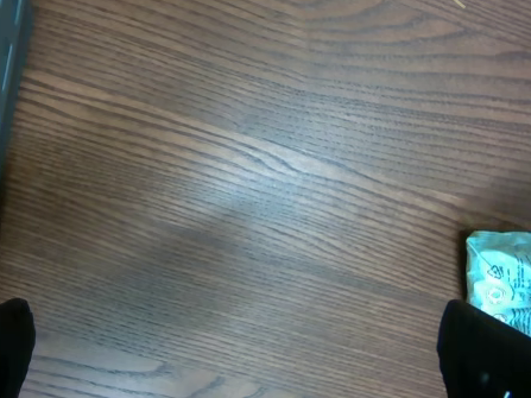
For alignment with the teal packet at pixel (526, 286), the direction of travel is right.
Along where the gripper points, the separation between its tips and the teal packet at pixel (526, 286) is 12.2 centimeters.
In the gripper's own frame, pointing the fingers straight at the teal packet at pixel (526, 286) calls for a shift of 19.1 centimeters to the right and 9.4 centimeters down.
